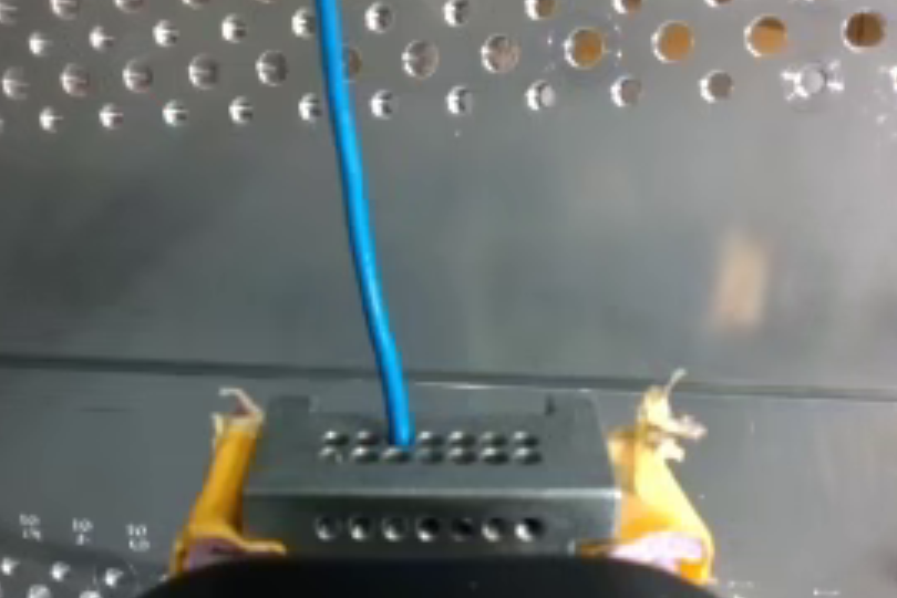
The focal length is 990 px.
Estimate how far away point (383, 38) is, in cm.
24.6
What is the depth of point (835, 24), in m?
0.215
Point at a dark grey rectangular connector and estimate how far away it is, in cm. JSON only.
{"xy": [499, 486], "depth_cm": 11.1}
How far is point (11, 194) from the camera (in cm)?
29.2
